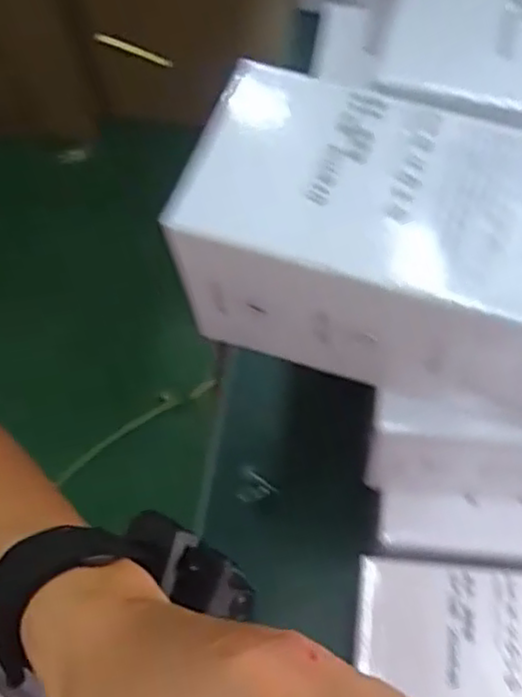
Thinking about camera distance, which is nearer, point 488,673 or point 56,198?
point 488,673

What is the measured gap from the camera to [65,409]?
1266 millimetres

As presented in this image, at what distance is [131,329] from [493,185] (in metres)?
1.107

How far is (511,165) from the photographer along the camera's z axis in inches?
8.54

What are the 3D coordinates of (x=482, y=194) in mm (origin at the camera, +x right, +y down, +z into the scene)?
(68, -47, 213)

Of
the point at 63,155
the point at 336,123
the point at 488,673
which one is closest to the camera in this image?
the point at 336,123

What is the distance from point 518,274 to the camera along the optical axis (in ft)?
0.645

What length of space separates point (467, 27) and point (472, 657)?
0.243m

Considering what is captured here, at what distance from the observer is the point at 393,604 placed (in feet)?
0.954

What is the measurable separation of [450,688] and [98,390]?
1065 millimetres

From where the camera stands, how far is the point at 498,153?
0.221 m

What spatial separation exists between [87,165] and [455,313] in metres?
1.451

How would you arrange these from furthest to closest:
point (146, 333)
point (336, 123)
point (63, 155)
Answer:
point (63, 155), point (146, 333), point (336, 123)

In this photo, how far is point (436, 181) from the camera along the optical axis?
218mm

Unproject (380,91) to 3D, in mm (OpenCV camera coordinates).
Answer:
(41, -85, 238)

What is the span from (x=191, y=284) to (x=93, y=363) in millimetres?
1072

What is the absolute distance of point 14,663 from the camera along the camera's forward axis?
0.262m

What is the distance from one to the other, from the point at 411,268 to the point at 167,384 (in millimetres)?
1076

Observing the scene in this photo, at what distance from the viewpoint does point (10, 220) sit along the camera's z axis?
5.148 ft

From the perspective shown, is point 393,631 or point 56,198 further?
point 56,198

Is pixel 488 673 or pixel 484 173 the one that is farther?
pixel 488 673

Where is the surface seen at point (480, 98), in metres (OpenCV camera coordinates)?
(0.073, -0.082, 0.232)

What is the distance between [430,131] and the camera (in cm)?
22.6
